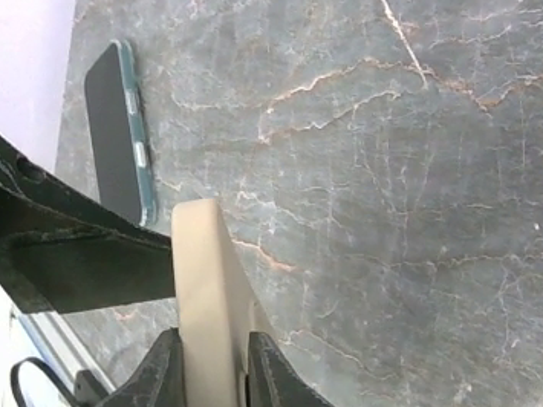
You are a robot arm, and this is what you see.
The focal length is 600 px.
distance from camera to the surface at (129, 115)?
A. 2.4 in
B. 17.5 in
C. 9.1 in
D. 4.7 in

B

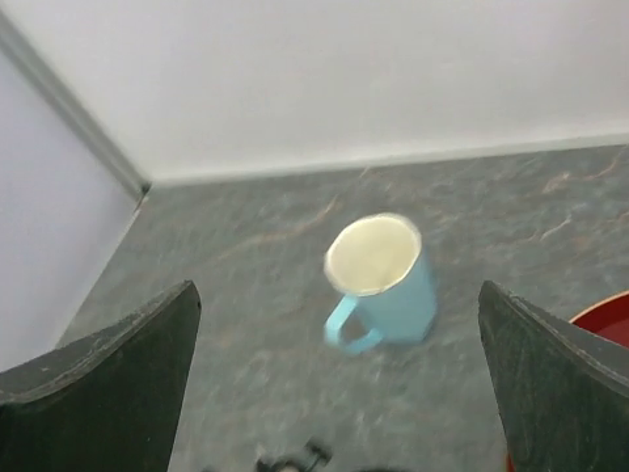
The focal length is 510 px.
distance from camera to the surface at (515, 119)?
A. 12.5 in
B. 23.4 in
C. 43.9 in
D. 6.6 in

B

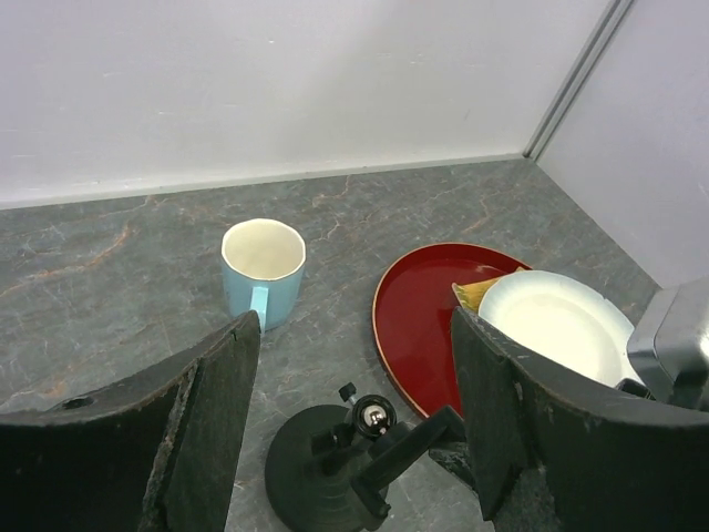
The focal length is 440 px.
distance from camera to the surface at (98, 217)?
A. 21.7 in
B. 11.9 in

A

